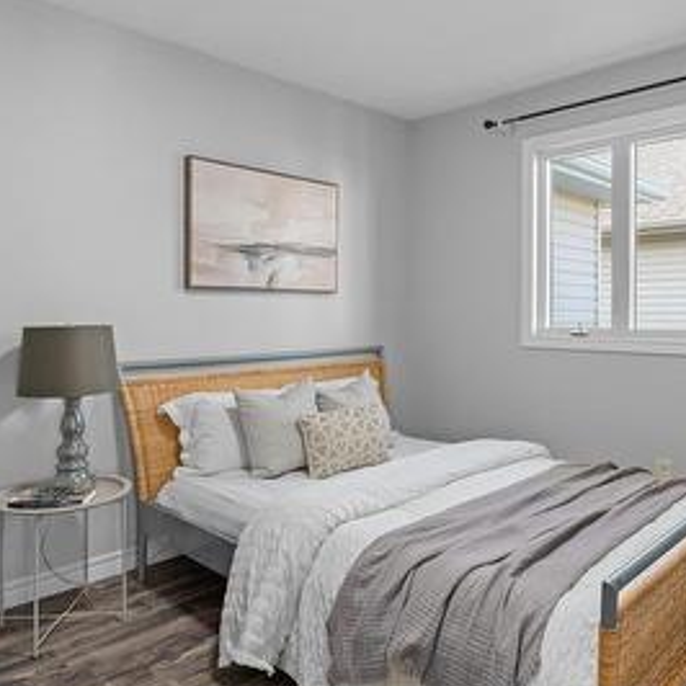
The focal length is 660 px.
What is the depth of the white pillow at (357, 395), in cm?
344.4
